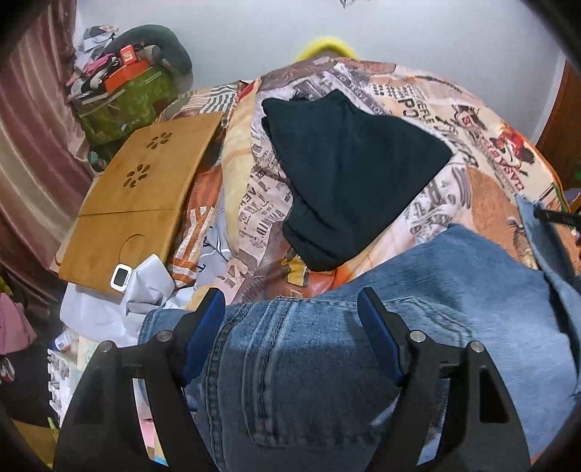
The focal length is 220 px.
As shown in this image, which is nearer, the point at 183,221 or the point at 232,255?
the point at 232,255

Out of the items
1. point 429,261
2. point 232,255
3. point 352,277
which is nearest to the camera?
point 429,261

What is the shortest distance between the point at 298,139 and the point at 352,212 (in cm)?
16.2

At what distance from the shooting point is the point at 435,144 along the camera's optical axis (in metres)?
0.24

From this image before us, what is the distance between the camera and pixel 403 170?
9.93 inches

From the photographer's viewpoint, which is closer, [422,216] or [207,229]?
[422,216]

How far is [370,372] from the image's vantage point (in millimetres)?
94

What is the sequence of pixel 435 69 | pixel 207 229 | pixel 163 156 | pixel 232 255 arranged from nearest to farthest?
1. pixel 232 255
2. pixel 207 229
3. pixel 163 156
4. pixel 435 69

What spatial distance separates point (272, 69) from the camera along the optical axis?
1085mm

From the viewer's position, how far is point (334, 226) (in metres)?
0.26

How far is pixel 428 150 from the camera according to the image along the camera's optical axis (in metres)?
0.24

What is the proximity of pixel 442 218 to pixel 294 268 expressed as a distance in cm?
17.7

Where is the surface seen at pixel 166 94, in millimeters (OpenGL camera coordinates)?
(-760, 850, -1005)

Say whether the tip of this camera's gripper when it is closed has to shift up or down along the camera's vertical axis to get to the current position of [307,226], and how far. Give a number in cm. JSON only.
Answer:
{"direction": "up", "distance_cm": 4.5}

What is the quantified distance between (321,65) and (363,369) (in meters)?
0.65

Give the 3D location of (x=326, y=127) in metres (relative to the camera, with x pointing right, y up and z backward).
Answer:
(0.060, 0.184, -0.352)

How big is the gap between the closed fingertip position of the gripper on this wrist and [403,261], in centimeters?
9.3

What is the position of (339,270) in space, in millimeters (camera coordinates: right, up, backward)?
(53, -40, -241)

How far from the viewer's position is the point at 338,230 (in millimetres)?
259

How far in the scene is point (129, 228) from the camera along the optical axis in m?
0.32

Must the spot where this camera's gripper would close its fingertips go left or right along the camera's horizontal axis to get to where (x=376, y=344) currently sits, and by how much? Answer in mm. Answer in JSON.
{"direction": "right", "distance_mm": 37}

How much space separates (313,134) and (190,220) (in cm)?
25.9

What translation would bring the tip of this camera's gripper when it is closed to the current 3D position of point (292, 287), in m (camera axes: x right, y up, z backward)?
(0.002, -0.024, -0.116)

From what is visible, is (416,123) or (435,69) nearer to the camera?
(416,123)

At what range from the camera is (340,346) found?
110 mm

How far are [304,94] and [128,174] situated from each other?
0.45 m

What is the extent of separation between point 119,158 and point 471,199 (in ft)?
2.49
